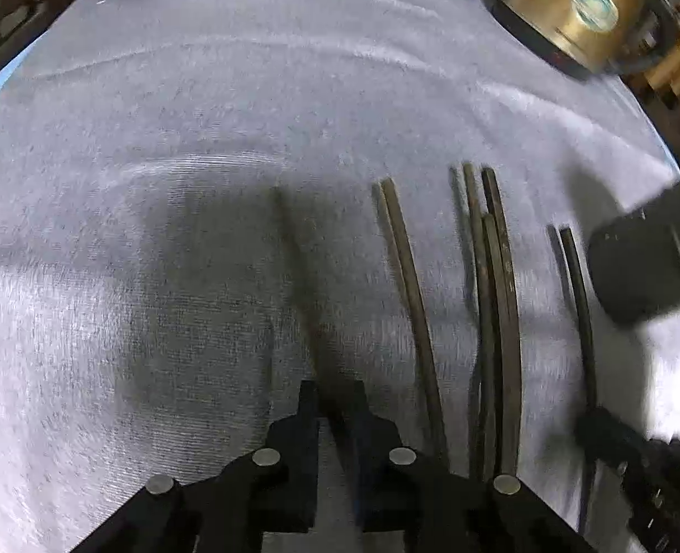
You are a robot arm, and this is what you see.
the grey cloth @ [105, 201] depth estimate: 128mm
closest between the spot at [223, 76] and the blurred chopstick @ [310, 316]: the blurred chopstick @ [310, 316]
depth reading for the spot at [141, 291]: 120mm
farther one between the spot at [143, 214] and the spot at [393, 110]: the spot at [393, 110]
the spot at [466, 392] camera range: 132mm
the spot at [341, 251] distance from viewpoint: 142mm
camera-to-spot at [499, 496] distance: 61mm
